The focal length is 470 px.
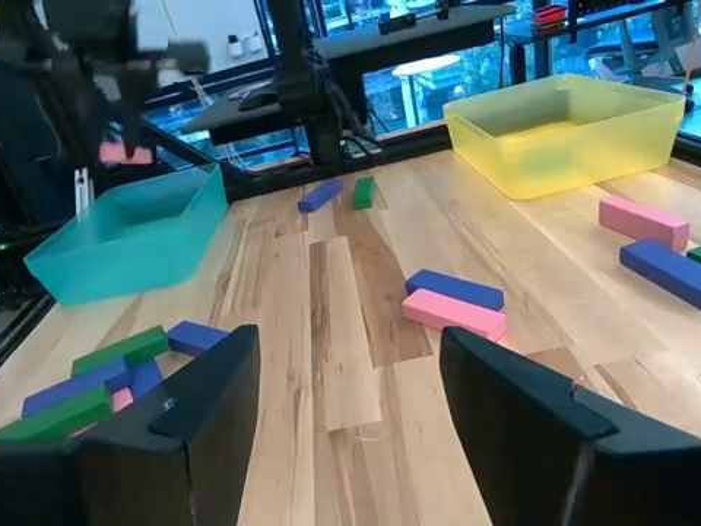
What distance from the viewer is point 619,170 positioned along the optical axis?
0.513m

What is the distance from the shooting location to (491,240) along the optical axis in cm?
46.0

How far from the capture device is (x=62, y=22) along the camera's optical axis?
35.2 centimetres

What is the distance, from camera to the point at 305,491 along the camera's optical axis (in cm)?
25.8

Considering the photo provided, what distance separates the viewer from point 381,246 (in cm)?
49.9

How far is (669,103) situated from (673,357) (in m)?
0.321

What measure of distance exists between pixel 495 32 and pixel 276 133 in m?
0.548

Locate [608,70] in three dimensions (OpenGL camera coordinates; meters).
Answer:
(1.784, 1.335, -3.395)

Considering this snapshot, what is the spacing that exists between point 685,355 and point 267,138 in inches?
41.24

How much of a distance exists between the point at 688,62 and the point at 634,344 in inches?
174.88

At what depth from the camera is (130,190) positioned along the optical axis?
0.710 metres

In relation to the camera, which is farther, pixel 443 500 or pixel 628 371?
pixel 628 371

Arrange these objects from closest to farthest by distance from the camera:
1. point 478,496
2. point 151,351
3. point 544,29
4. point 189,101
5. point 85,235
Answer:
point 478,496
point 151,351
point 85,235
point 544,29
point 189,101

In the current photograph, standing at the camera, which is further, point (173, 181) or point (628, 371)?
point (173, 181)

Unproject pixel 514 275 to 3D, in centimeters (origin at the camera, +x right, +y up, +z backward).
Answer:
(13.5, -1.0, -40.0)

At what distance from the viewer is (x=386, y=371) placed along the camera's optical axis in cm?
32.9

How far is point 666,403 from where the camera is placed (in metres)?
0.264

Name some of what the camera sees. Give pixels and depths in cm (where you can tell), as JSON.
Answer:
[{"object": "yellow tray", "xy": [564, 133]}, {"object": "teal tray", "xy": [126, 241], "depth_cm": 48.5}, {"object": "blue block", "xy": [454, 287], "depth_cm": 37.5}, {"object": "wooden table", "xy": [338, 313], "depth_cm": 40.5}]
